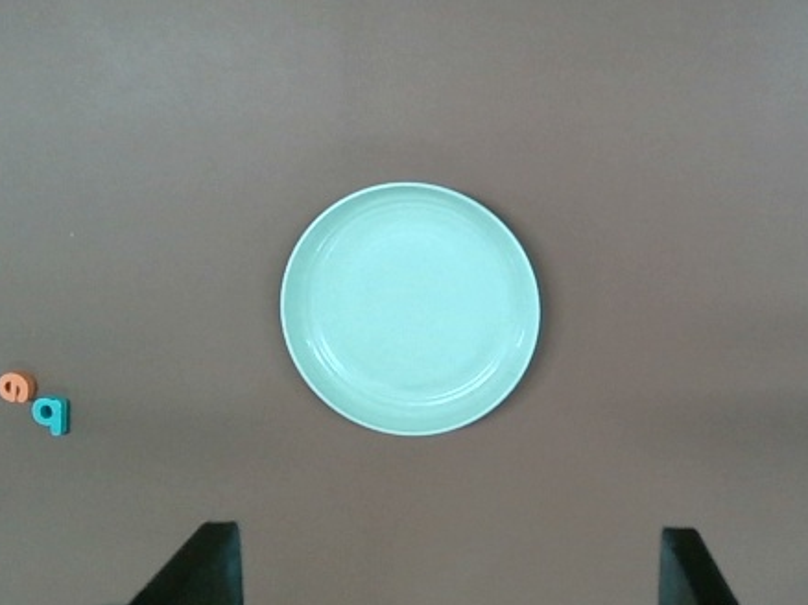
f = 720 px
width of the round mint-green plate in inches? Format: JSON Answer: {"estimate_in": 7.8}
